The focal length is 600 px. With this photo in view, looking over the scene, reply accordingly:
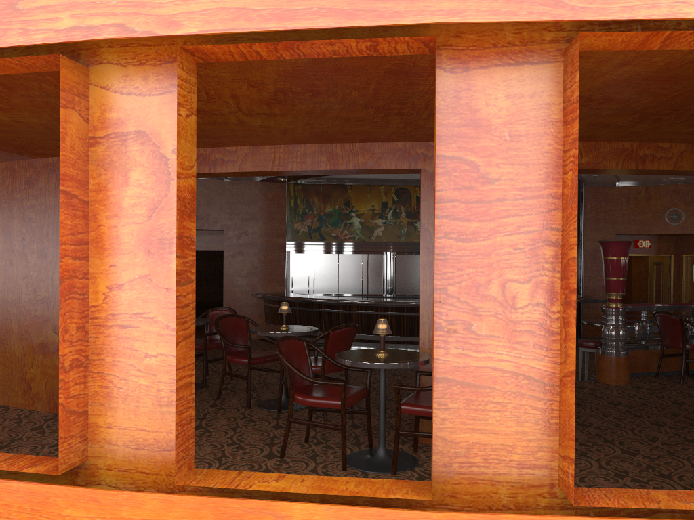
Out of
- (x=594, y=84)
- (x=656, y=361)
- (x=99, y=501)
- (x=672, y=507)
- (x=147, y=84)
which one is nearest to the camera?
(x=672, y=507)

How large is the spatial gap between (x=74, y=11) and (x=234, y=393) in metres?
4.68

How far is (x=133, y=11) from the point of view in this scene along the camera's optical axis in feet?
6.31

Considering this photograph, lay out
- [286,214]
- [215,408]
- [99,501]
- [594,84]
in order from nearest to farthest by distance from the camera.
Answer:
[99,501]
[594,84]
[215,408]
[286,214]

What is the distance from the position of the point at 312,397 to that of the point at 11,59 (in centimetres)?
265

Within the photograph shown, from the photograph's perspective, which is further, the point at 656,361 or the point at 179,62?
the point at 656,361

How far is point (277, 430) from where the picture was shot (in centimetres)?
479

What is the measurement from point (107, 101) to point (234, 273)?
11.4m

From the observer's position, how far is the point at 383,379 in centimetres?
406

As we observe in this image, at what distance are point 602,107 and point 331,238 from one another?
10597 millimetres

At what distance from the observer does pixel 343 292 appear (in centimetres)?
1412

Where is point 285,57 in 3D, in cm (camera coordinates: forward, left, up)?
(206, 21, 72)

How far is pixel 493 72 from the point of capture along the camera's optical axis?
1.99 m

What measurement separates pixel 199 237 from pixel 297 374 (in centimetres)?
1047

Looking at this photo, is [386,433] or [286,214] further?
[286,214]

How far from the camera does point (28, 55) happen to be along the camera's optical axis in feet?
7.38

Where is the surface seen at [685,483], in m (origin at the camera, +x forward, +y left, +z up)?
(3.72, -2.10, -1.33)

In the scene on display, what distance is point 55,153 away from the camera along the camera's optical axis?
5070 mm

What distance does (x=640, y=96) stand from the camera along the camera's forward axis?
3.21 meters

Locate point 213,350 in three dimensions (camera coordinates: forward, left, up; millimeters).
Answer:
(11756, 2605, -1607)

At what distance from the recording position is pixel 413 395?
13.3 ft

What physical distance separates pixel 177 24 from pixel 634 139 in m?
3.56

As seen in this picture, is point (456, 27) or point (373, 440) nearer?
point (456, 27)
